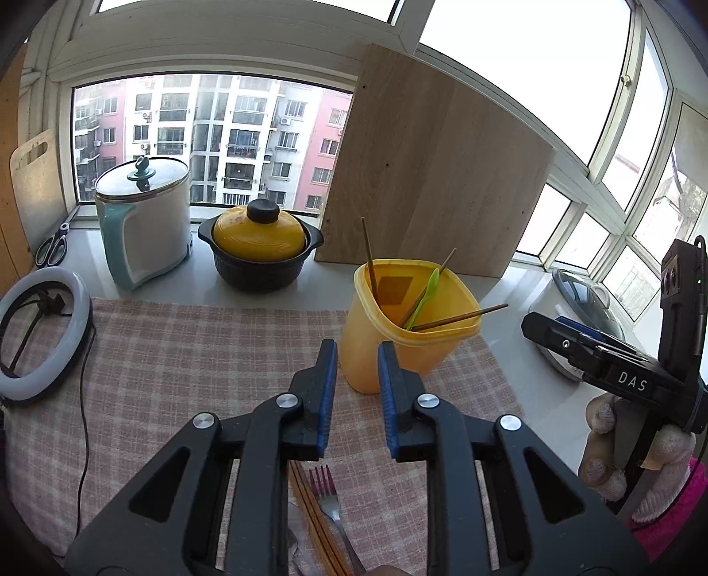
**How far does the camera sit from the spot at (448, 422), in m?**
around 0.062 metres

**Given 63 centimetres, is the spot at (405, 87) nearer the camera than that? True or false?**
true

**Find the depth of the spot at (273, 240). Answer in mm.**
around 373 millimetres

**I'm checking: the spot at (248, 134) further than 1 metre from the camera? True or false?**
false

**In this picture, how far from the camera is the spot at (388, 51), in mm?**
around 325 millimetres

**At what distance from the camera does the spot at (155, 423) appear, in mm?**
around 207 millimetres

